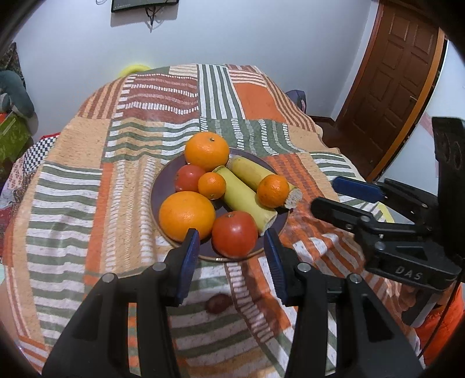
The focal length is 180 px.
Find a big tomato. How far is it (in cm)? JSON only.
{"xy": [234, 235], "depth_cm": 16.6}
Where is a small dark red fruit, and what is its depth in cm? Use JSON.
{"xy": [217, 302], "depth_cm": 15.4}
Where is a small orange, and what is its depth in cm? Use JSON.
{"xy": [273, 190], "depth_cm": 18.6}
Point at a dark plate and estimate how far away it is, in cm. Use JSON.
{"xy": [163, 180], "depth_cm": 24.1}
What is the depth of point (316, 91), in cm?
149.1
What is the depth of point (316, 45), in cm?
105.6
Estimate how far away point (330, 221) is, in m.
0.12
